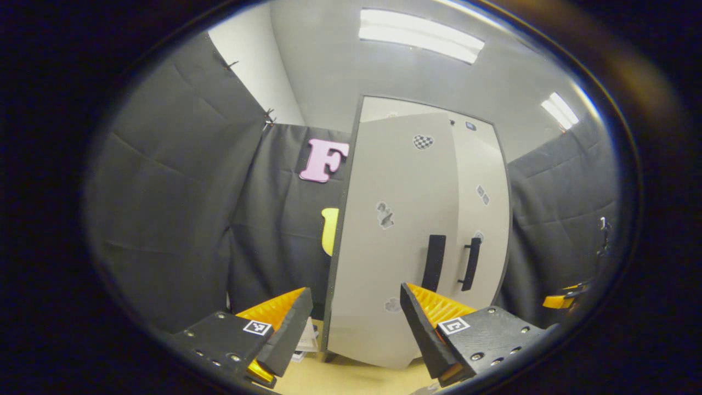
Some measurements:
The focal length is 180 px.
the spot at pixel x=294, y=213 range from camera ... 92.1 centimeters
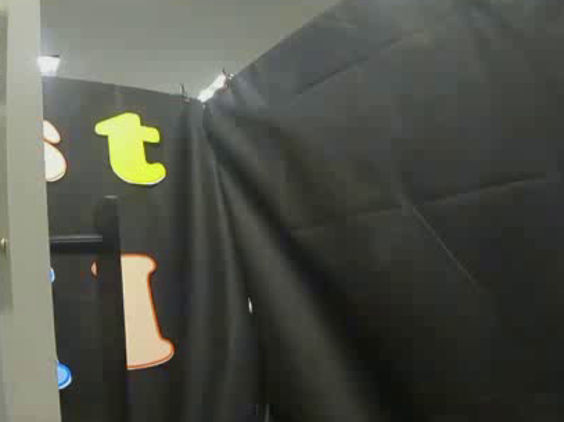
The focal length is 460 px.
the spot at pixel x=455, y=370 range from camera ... 66.2 centimeters
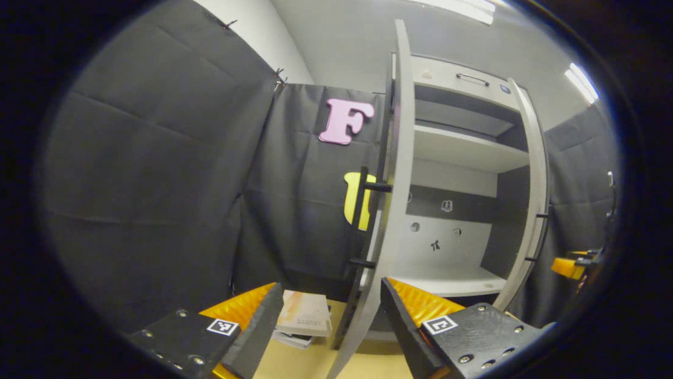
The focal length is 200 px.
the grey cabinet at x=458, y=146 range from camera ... 44.5 centimeters
